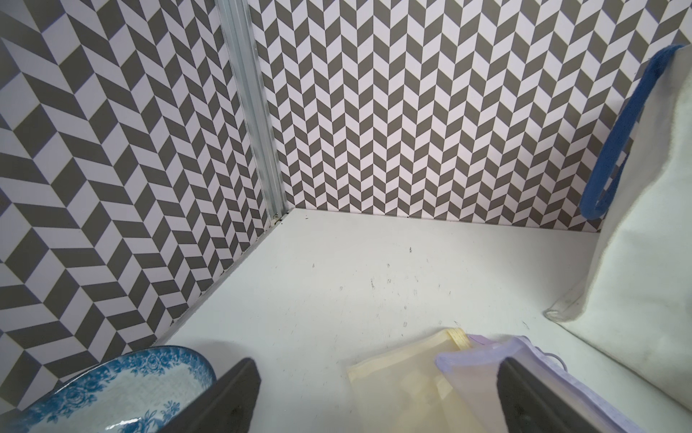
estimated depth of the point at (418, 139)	17in
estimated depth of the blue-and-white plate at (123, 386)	7in
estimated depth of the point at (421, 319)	11in
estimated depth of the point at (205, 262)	15in
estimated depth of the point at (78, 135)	9in
